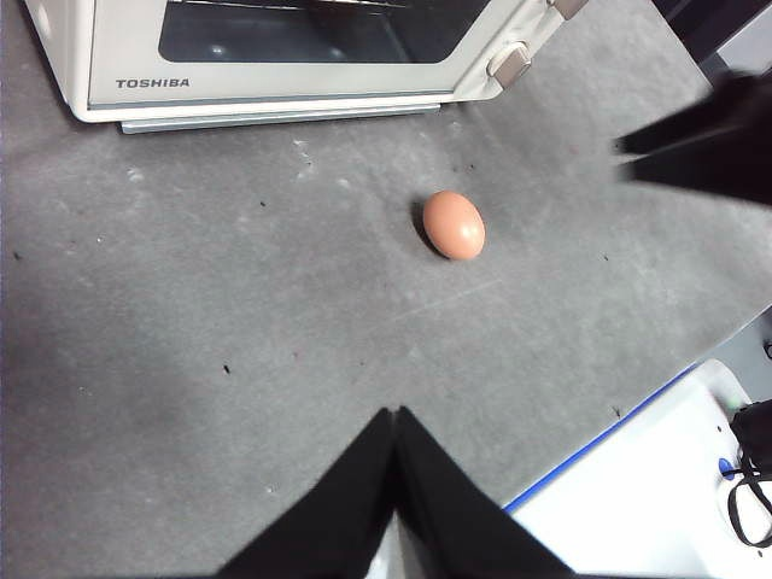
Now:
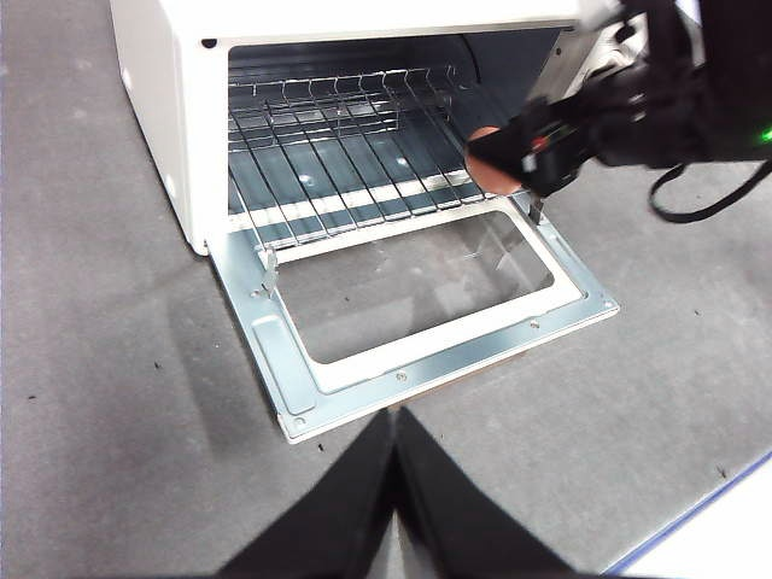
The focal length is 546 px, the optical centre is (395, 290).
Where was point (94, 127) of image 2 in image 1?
out of view
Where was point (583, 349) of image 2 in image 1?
[504, 284]
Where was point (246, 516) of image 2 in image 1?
[133, 444]
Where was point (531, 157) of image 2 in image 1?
moved
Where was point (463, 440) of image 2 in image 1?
[384, 369]
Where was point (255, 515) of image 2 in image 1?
[144, 443]
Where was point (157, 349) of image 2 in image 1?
[17, 235]
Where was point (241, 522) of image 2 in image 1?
[127, 451]
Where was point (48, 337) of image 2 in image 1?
out of view
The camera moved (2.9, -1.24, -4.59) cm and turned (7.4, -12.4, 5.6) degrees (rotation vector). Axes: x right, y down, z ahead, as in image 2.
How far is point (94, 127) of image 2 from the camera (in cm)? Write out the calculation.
In image 1: out of view, so can't triangulate
Depth by eye ≈ 47.9 cm
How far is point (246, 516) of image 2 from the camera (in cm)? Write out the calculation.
In image 1: (133, 444)
Lens distortion: small
With the camera's turn undone = (133, 444) rotated by (-7.4, 12.4, -5.6) degrees = (277, 528)
Disparity in x = 277 − 246 = 31 px
Pixels from centre = 277 − 395 = -118 px
Depth = (focal length × move right − pixels from centre × move ahead) ÷ disparity = (546 × 2.9 − (-118) × (-4.59)) ÷ 31 = (1583.4 − 541.62) ÷ 31 = 1041.78 ÷ 31 = 33.6 cm
